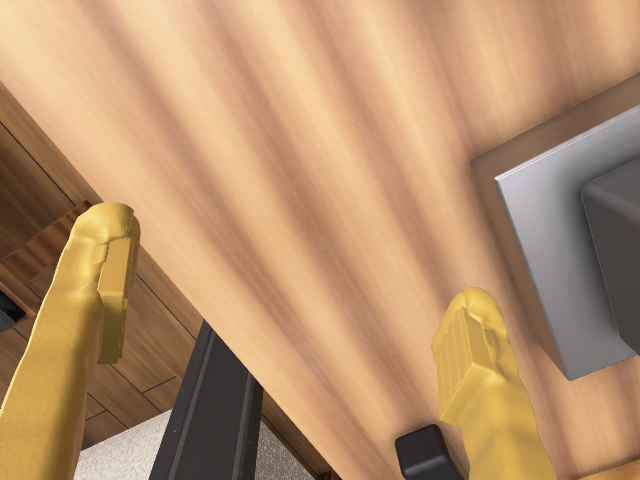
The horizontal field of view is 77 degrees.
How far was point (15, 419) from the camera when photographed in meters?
0.060

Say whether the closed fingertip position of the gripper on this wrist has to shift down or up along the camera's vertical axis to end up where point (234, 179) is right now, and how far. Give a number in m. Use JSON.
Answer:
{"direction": "up", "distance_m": 0.045}

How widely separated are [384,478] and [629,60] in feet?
1.010

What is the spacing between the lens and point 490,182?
183mm

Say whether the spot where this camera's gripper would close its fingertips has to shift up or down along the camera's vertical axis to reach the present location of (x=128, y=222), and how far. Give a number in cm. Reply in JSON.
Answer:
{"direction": "up", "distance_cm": 1.9}

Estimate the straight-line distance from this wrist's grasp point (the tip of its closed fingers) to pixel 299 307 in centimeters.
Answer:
10.6

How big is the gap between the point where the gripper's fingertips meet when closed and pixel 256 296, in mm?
104

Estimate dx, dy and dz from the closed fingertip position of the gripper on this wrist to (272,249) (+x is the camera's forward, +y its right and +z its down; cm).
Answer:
(8.5, -1.9, -0.9)

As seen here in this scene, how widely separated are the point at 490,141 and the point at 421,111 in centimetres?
3.9

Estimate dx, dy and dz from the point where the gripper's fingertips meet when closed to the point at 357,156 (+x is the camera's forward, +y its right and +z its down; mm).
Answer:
(65, 25, -56)

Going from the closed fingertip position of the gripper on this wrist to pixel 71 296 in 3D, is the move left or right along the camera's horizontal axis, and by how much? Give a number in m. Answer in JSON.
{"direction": "left", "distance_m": 0.046}

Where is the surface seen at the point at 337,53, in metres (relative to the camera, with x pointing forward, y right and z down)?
(0.179, 0.008, -0.082)

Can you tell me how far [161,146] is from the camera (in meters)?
0.193

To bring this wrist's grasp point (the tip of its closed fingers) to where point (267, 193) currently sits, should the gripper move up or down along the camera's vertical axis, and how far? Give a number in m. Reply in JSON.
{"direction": "up", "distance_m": 0.038}

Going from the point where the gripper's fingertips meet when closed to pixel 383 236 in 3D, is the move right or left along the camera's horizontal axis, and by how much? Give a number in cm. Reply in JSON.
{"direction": "right", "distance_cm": 4.1}

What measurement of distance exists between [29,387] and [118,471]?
3.846ft

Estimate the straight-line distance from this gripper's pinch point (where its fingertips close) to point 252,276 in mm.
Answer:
97

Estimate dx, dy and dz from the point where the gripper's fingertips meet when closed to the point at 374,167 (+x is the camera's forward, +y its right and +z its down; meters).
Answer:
(0.068, 0.034, -0.051)

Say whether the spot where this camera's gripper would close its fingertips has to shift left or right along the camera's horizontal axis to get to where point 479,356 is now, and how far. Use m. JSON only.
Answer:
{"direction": "right", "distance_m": 0.049}

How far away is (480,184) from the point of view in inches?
7.92
